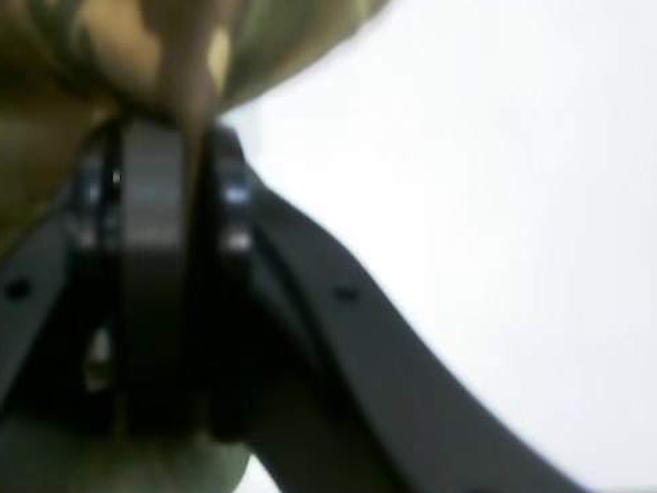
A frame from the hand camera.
Prompt: Please compute the straight-line distance between the surface at column 448, row 437 and the surface at column 139, row 240. Round it. Don't use digits.
Response: Four centimetres.

Prompt: The surface at column 276, row 292 to the surface at column 339, row 315, how far? Round it. Don't use digits.
Response: One centimetre.

Prompt: Along the viewing direction, how far away is the surface at column 335, row 298? Round it. Don't use digits.
Response: Eight centimetres.

Prompt: State how much farther from the camera the surface at column 618, row 459 is than the surface at column 166, row 282. Round it. Don't use digits.
Response: Twenty-two centimetres.

Prompt: Please compare the surface at column 448, row 437 and the surface at column 139, row 240 and say which is nearer to the camera.
Response: The surface at column 448, row 437.

Prompt: How far does the camera sit from the surface at column 276, row 292? Round it. Don't use digits.
Response: Nine centimetres.

Prompt: depth from camera for the surface at column 339, row 315
Round it. Don't use digits.
Response: Eight centimetres.

Prompt: The surface at column 335, row 298 is how far from the surface at column 166, row 282? Round it. Don't use digits.
Response: Two centimetres.

